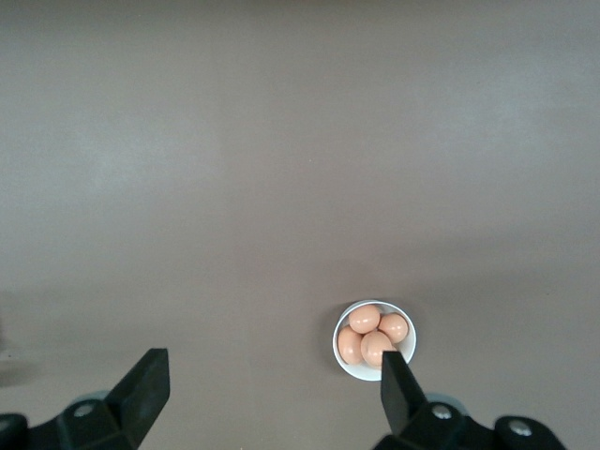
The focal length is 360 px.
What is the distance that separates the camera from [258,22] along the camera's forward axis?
505 mm

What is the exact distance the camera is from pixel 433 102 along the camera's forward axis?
1.709 feet

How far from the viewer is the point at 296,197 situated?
21.01 inches

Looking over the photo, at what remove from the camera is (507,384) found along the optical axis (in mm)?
570

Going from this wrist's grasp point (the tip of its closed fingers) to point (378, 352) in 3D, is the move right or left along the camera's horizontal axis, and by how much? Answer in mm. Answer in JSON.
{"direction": "right", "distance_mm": 114}

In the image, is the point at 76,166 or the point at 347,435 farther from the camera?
the point at 347,435

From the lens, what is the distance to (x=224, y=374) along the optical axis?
1.845ft

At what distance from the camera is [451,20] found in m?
0.509

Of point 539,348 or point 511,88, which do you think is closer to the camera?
point 511,88

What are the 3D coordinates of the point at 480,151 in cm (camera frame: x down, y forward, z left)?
(-11.0, 53.0, -26.2)

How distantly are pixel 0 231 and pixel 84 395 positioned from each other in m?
0.280

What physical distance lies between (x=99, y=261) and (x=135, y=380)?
48.5 cm

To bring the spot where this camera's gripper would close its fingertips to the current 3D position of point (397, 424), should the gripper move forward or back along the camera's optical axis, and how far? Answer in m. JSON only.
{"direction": "back", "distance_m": 0.042}

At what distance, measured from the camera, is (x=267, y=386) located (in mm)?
565

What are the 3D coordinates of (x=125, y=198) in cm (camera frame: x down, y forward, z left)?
(-4.1, 53.0, 26.0)

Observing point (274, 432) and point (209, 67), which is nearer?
point (209, 67)

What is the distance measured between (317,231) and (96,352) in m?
0.389

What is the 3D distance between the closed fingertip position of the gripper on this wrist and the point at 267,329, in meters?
0.406

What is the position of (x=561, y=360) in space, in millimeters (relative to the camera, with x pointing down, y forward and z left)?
(212, 568, -410)

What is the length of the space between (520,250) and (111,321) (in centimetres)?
63.4

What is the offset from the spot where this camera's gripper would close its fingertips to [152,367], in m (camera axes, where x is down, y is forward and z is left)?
(-0.008, -0.031, 0.044)

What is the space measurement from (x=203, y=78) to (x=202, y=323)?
36.2 cm

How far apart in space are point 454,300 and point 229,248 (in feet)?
1.153

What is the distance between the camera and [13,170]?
0.523 metres

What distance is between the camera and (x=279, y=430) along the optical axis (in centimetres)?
57.4
